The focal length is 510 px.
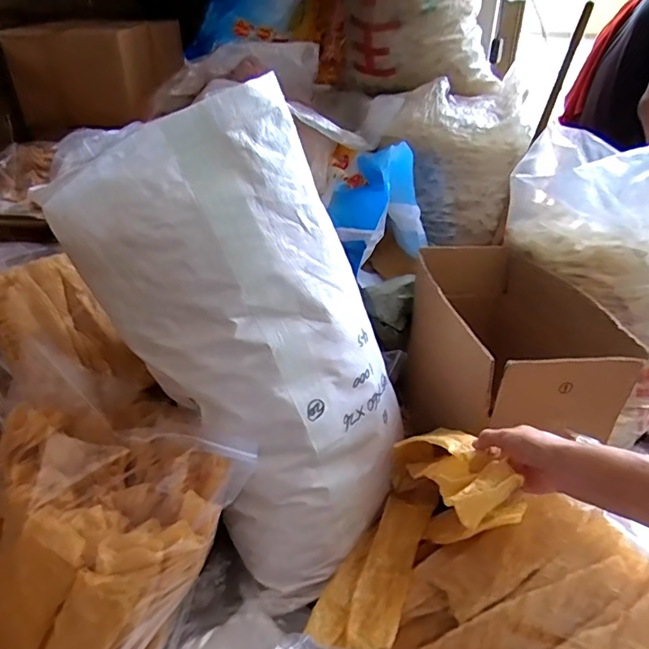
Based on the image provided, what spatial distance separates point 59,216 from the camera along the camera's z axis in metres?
0.573

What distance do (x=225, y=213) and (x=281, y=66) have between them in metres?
0.913

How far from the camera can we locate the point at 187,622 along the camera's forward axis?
0.760m

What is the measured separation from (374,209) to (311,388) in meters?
0.535

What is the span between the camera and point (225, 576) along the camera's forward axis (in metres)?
0.817

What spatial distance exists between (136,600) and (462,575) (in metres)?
0.409

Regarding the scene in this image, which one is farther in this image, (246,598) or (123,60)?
(123,60)

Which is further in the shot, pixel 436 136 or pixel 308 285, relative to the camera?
pixel 436 136

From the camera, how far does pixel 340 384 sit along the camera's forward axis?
683 millimetres

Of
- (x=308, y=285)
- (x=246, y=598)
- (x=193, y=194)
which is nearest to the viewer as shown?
(x=193, y=194)

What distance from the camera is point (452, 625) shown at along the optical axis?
2.131ft

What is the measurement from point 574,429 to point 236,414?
1.612 ft

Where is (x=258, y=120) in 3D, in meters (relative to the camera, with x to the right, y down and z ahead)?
(-0.072, -0.222, 0.558)

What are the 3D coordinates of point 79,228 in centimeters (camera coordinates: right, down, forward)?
(-27.4, -10.7, 57.2)

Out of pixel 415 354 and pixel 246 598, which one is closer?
pixel 246 598

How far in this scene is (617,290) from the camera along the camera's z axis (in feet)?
3.155

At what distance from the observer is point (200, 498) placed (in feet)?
2.035

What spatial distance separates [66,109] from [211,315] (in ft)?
4.046

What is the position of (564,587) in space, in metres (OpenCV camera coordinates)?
(0.296, 0.324, 0.632)

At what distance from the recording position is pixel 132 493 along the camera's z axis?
2.136 ft

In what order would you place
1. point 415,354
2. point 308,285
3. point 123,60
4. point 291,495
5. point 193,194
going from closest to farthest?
point 193,194 < point 308,285 < point 291,495 < point 415,354 < point 123,60

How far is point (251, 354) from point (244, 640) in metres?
0.434

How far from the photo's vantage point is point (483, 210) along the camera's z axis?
1156 mm
